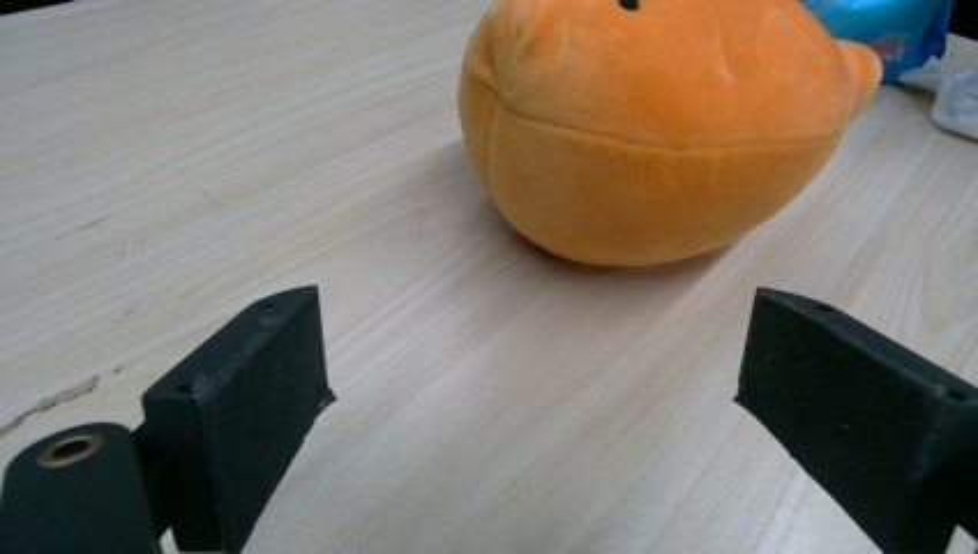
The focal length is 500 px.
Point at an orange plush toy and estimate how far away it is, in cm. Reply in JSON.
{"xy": [656, 111], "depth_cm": 14.0}
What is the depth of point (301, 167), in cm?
24.7
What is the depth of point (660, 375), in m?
0.18
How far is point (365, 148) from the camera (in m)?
0.26
